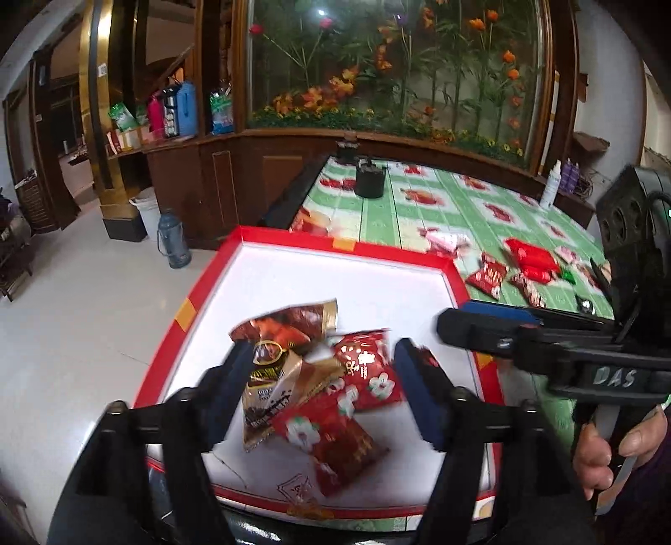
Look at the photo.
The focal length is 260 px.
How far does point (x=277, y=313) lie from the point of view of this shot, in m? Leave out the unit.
0.174

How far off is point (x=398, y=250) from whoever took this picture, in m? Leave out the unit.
0.294

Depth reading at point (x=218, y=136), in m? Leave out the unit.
1.219

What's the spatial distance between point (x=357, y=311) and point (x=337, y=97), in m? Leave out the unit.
1.324

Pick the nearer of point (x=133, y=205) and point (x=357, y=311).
point (x=357, y=311)

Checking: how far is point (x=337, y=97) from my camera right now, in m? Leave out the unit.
1.141

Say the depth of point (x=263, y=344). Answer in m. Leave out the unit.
0.153

